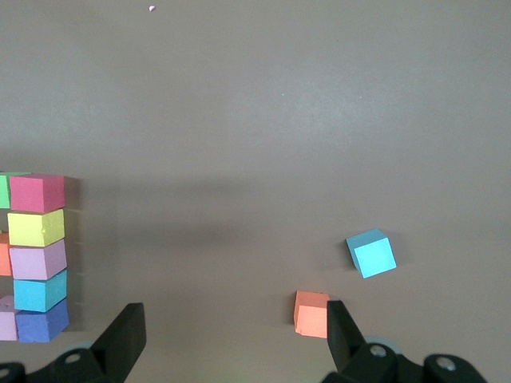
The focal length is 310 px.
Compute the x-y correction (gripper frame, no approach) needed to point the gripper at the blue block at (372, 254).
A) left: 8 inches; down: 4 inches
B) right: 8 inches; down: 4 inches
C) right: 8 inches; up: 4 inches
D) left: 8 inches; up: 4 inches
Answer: B) right: 8 inches; down: 4 inches
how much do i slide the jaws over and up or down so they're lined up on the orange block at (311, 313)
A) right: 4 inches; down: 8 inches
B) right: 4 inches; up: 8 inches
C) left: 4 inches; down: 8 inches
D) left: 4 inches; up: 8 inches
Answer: A) right: 4 inches; down: 8 inches
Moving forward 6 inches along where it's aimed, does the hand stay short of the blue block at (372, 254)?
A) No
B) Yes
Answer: B) Yes
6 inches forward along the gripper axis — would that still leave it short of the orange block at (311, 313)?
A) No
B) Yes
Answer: B) Yes
